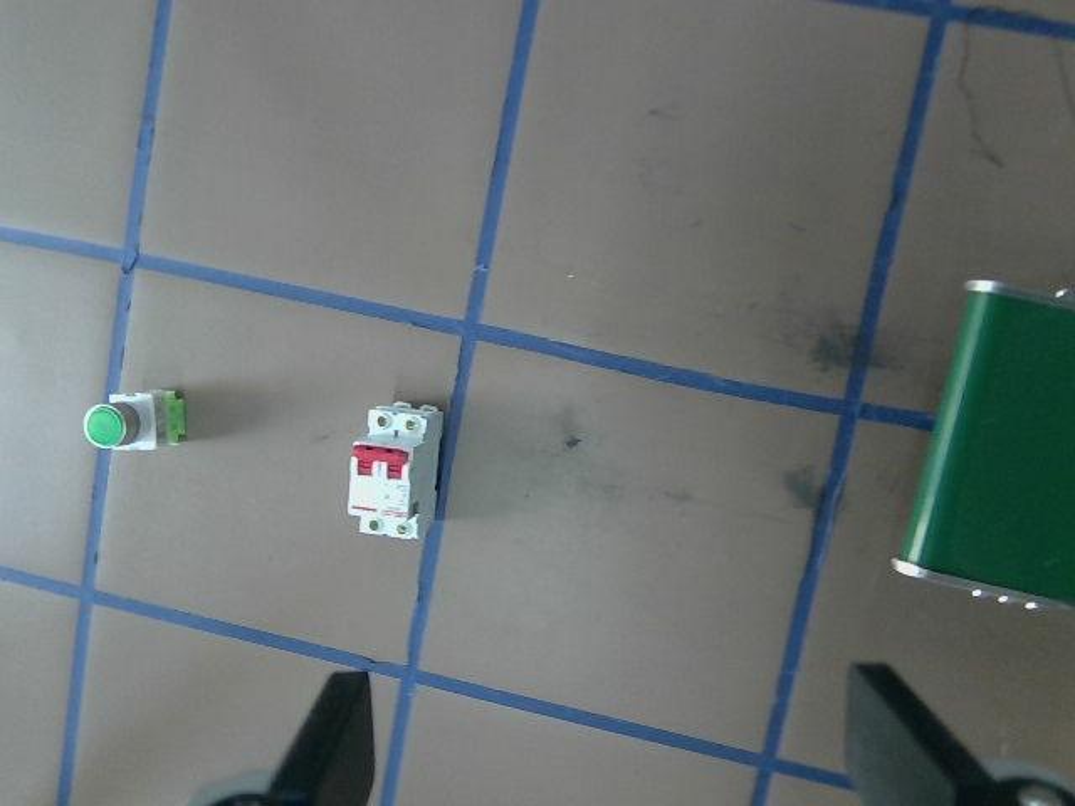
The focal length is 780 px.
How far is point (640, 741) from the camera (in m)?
0.52
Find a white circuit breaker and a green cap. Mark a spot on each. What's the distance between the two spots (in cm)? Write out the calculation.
White circuit breaker: pixel (393, 460), depth ≈ 44.8 cm
Green cap: pixel (106, 427), depth ≈ 47.0 cm
Gap across the image ≈ 18.0 cm
Depth gap = 47.0 − 44.8 = 2.2 cm
Straight-line distance = √(gap across the image² + depth gap²) = √(18.0² + 2.2²) = 18.1 cm
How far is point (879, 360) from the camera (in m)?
0.48
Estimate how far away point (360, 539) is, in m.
0.52
